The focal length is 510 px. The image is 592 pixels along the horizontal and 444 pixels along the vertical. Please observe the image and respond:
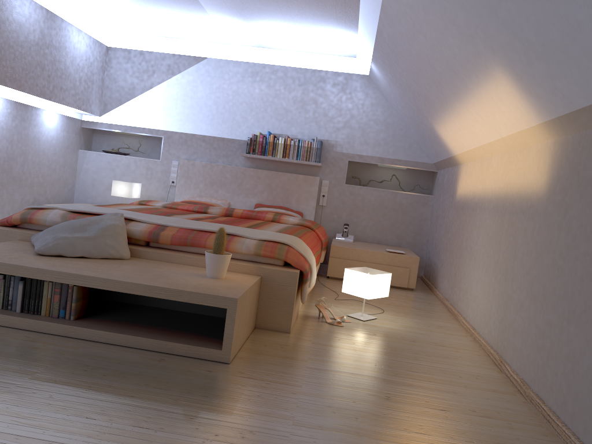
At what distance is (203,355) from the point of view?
92.3 inches

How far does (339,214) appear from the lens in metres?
5.91

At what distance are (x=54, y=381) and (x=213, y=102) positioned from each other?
179 inches

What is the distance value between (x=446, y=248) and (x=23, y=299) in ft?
11.6

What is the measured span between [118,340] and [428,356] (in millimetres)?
1644

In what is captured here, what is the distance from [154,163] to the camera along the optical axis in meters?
6.10

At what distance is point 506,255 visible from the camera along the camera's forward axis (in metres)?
3.02

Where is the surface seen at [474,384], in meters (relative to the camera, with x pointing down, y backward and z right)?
(0.79, -2.50, 0.87)

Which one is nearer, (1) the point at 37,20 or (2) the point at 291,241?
(2) the point at 291,241

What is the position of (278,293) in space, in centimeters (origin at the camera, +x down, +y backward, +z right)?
(41, -295, -10)

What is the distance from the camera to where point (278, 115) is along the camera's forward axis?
5922 millimetres

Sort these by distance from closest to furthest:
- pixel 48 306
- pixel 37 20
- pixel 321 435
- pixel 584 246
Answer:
pixel 321 435 < pixel 584 246 < pixel 48 306 < pixel 37 20

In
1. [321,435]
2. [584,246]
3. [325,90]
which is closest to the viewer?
[321,435]

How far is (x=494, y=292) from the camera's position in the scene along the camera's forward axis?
10.3ft

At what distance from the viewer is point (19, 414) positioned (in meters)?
1.64

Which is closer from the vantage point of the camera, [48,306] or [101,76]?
[48,306]

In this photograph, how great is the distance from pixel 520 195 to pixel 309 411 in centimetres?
179

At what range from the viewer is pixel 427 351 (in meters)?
2.96

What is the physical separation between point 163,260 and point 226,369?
3.19ft

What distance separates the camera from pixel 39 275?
7.89 ft

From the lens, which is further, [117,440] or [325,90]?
[325,90]

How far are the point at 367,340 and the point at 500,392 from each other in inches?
32.1

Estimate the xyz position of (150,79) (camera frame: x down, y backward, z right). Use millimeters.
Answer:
(-1682, -6052, -1716)
